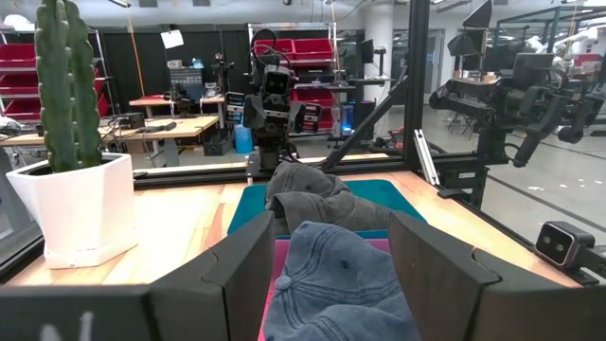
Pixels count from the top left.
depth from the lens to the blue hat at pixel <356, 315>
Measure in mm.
226 mm
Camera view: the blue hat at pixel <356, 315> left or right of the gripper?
right
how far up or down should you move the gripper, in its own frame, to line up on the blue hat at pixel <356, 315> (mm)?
down 121 mm
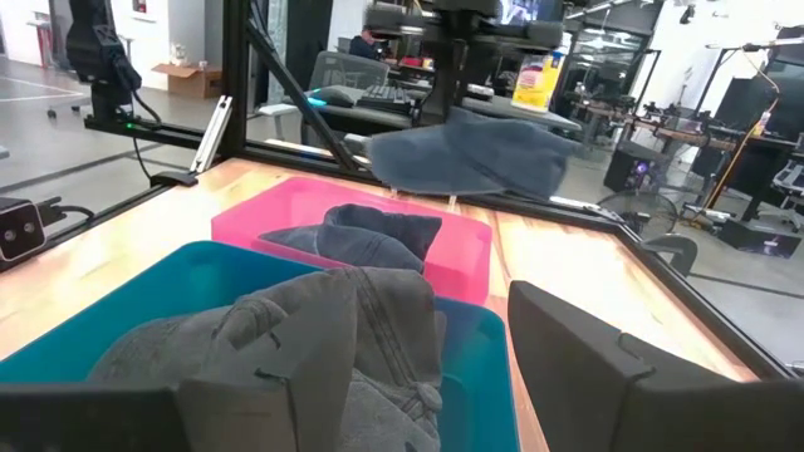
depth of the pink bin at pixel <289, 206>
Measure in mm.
486 mm
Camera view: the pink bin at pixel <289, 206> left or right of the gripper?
left
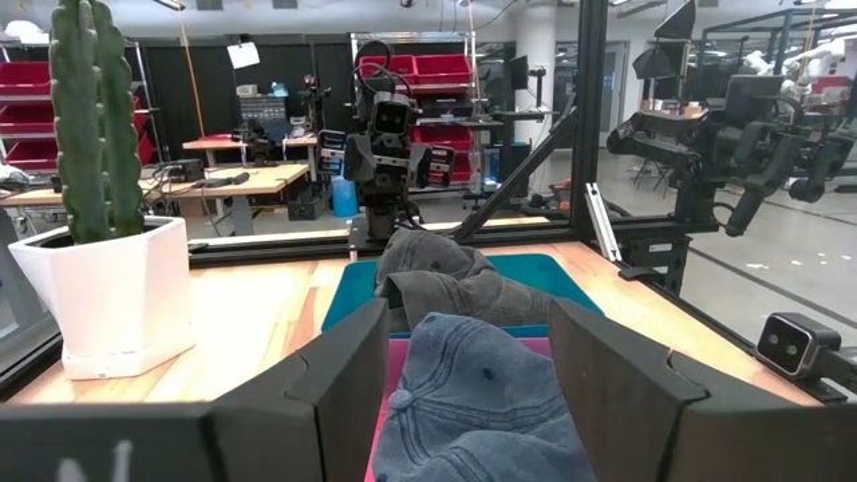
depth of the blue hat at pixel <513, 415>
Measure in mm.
269 mm
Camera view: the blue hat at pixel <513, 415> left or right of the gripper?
right
